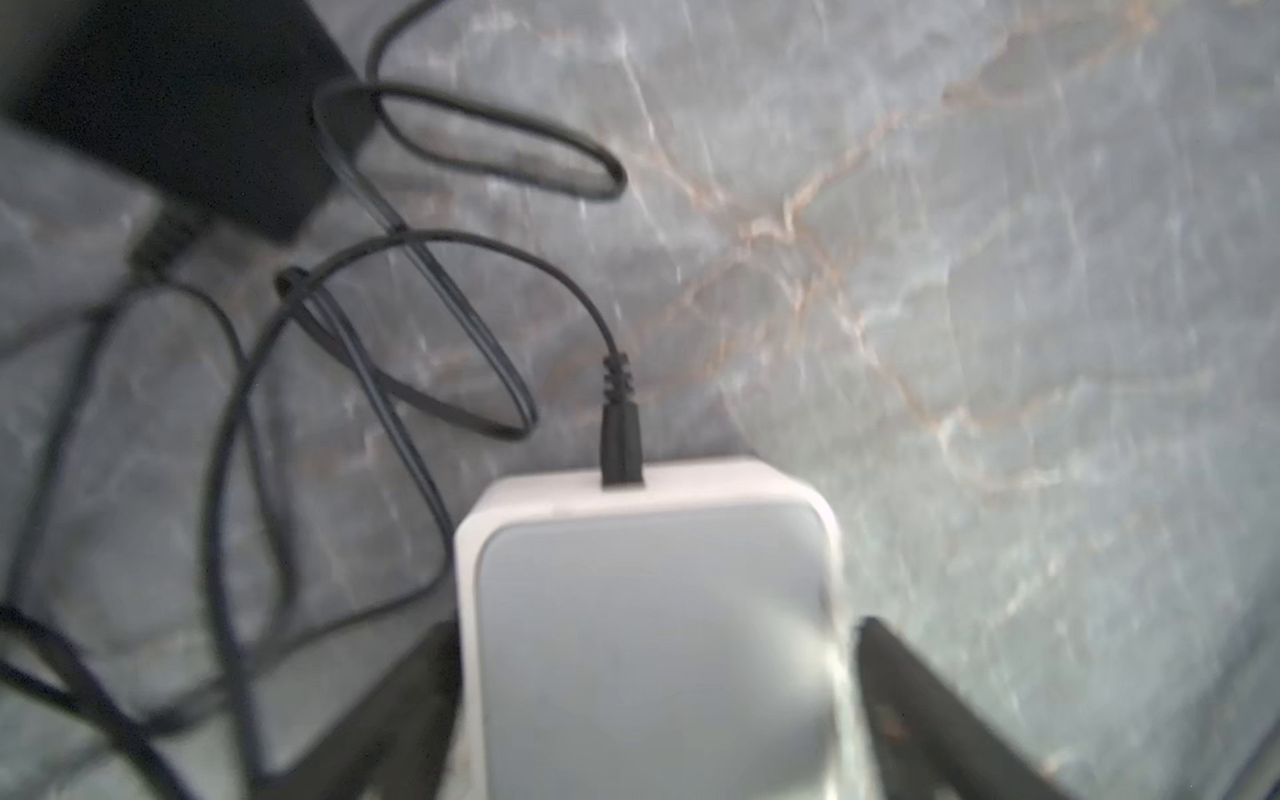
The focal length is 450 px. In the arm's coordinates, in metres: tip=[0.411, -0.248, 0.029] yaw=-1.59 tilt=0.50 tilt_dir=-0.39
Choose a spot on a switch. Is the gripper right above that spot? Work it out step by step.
Switch: at (651, 624)
Going straight down, the gripper lands at: (643, 654)
Offset right in the image ≈ -0.001 m
Offset up in the image ≈ 0.012 m
Image right, in the arm's axes = (cos(yaw), sin(yaw)) = (cos(-1.59), sin(-1.59)) = (-0.019, -1.000)
Image up, in the arm's axes = (-sin(yaw), cos(yaw)) = (1.000, -0.019)
Move = offset right × image right + offset up × image up = -0.001 × (-0.019, -1.000) + 0.012 × (1.000, -0.019) = (0.012, 0.001) m
Target = tip + move = (0.411, -0.248) + (0.012, 0.001) = (0.423, -0.247) m
Distance to move = √(0.012² + 0.001²) = 0.012 m
Lined up (within 0.02 m)? 0.012 < 0.02, so yes
